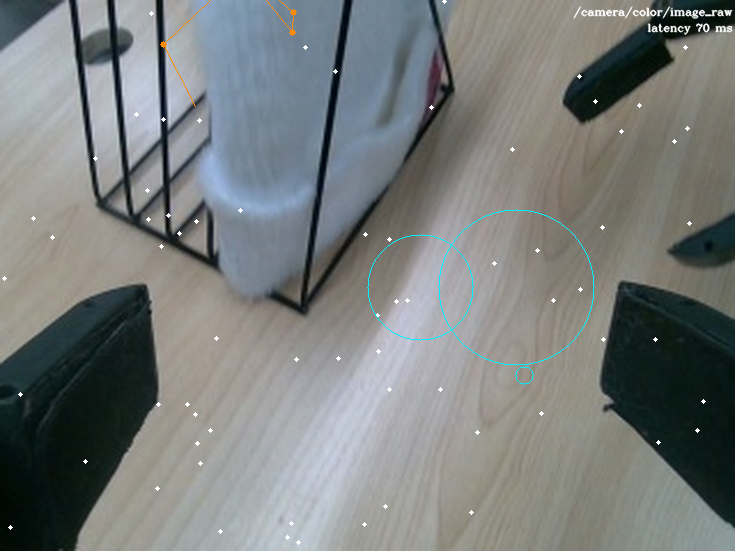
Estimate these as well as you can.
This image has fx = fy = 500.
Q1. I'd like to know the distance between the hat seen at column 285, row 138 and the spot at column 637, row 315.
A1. 15.1 cm

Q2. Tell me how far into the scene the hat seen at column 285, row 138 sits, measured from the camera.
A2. 20.1 cm

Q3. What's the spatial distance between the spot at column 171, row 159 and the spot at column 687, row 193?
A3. 32.0 cm

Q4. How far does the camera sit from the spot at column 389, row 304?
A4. 27.1 cm

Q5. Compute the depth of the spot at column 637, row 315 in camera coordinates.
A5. 9.0 cm

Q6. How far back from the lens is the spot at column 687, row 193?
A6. 30.2 cm

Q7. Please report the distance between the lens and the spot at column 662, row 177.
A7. 30.8 cm

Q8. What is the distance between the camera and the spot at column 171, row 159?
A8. 32.9 cm

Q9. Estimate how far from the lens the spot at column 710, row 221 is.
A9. 29.2 cm

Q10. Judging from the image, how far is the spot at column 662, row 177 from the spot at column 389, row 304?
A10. 18.1 cm

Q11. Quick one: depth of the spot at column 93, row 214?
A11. 30.8 cm

